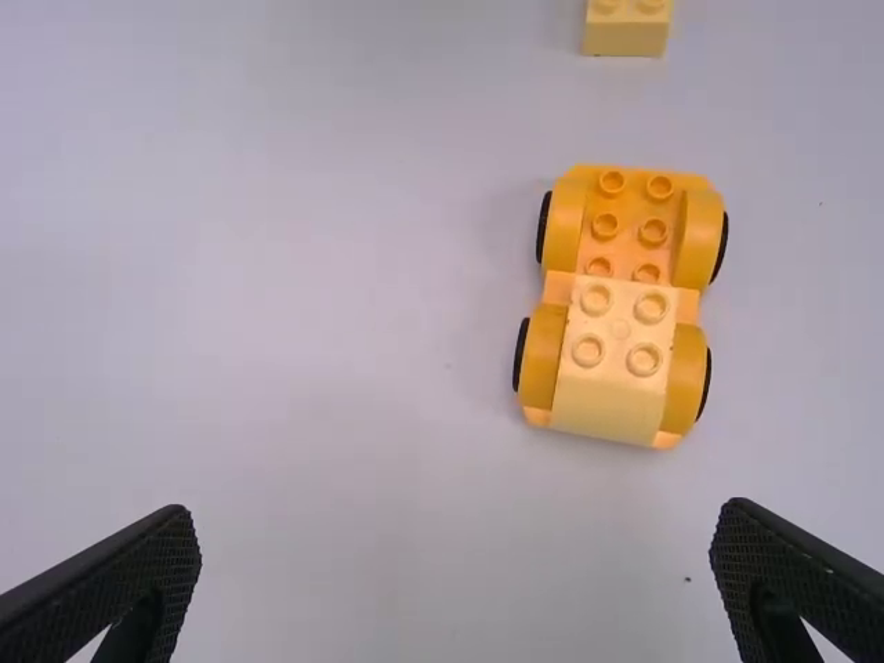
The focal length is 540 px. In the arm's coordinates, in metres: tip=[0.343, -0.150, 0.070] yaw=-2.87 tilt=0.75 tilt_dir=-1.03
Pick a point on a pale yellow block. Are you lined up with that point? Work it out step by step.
Pale yellow block: at (622, 321)
Spot straight below the gripper: (525, 506)
Gap right in the image ≈ 0.035 m
Gap up in the image ≈ 0.055 m
Image right, in the arm's axes = (cos(yaw), sin(yaw)) = (cos(-2.87), sin(-2.87)) = (-0.963, -0.268)
Image up, in the arm's axes = (-sin(yaw), cos(yaw)) = (0.268, -0.963)
Move = gap right × image right + gap up × image up = 0.035 × (-0.963, -0.268) + 0.055 × (0.268, -0.963) = (-0.019, -0.062) m
Target = tip + move = (0.343, -0.150) + (-0.019, -0.062) = (0.324, -0.212) m
Distance to move = √((-0.019)² + (-0.062)²) = 0.065 m
Lined up (within 0.02 m)? 0.065 ≥ 0.02, so no
